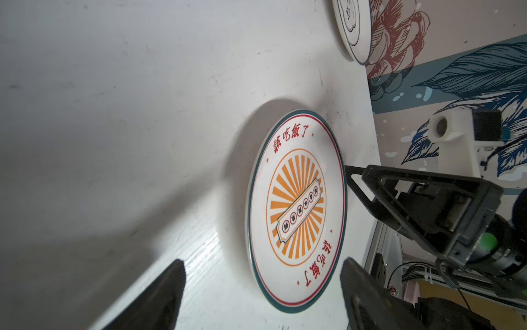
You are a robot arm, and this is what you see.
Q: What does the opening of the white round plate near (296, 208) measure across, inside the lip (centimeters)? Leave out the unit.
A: 16.5
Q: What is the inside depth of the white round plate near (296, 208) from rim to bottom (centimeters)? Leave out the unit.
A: 1.3
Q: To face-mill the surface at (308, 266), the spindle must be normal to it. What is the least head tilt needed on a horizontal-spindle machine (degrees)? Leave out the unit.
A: 72
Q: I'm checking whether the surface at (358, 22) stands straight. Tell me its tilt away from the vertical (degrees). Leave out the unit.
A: 82
